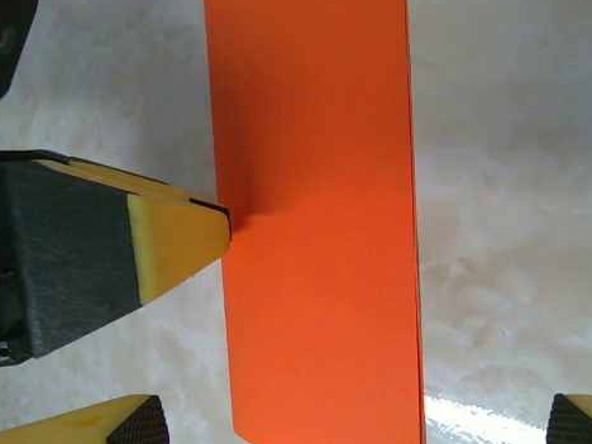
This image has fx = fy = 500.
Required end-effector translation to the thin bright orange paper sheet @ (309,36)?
For the jaws to reach the thin bright orange paper sheet @ (309,36), they need to travel 1.7 cm left, 5.8 cm up and 12.3 cm forward.

